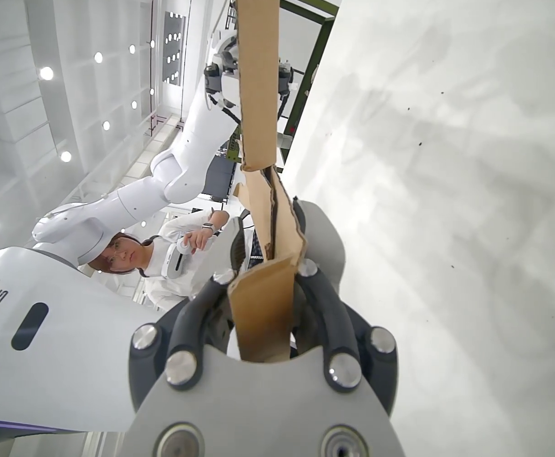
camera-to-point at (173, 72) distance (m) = 5.44
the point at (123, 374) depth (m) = 0.33
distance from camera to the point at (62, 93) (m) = 3.22
